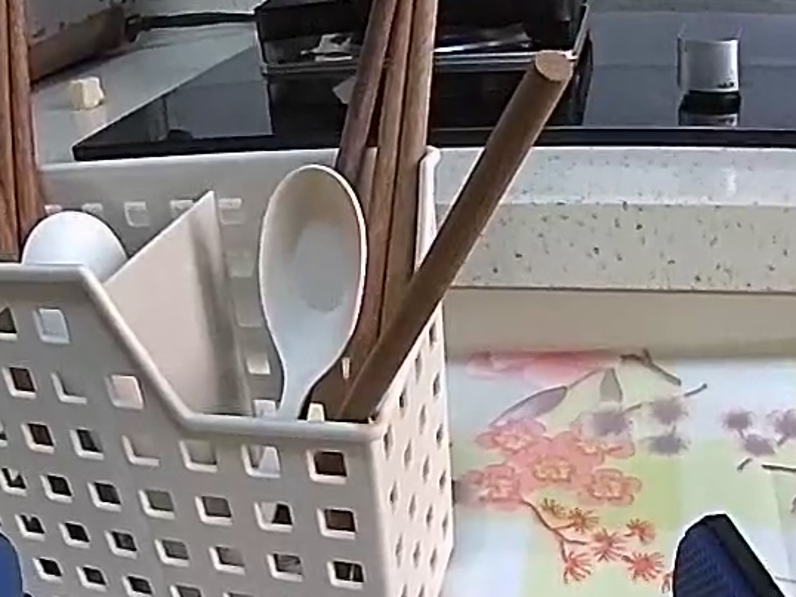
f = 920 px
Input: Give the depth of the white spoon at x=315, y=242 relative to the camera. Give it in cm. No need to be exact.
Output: 25 cm
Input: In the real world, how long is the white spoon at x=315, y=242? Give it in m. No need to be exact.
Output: 0.06 m
